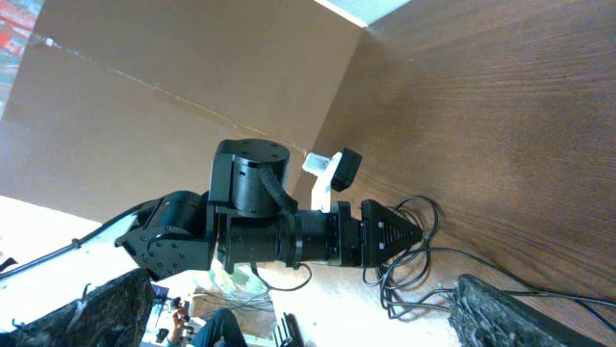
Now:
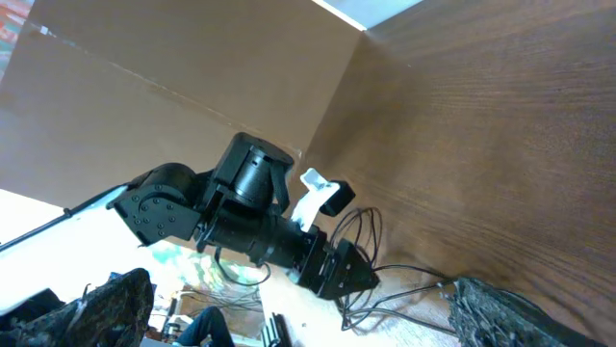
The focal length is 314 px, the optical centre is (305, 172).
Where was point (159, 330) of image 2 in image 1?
[173, 332]
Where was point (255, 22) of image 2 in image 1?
[255, 24]
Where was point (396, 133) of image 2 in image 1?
[400, 128]
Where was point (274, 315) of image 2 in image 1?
[285, 315]
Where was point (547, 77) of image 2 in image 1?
[551, 65]
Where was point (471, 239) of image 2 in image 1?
[479, 232]
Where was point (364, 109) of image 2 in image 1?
[367, 105]
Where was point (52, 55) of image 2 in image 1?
[57, 65]
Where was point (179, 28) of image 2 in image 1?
[180, 33]
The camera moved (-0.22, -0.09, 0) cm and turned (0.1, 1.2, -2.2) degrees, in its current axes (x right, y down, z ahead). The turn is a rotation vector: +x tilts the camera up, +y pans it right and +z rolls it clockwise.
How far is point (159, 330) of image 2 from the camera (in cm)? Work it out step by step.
Same point in image 1: (173, 332)
Lens distortion: small
With the camera's turn undone = (173, 332) rotated by (-0.1, -1.2, 2.2) degrees = (159, 329)
Shift in y = 329 - 330 = -1 px, too small to triangulate
Depth ≈ 196.5 cm
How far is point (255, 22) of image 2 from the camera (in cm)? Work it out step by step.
Same point in image 1: (255, 24)
Lens distortion: small
With the camera's turn undone = (255, 24) rotated by (-0.1, -1.2, 2.2) degrees = (254, 22)
Shift in x = 254 - 255 = -1 px, too small to triangulate
Depth ≈ 85.1 cm
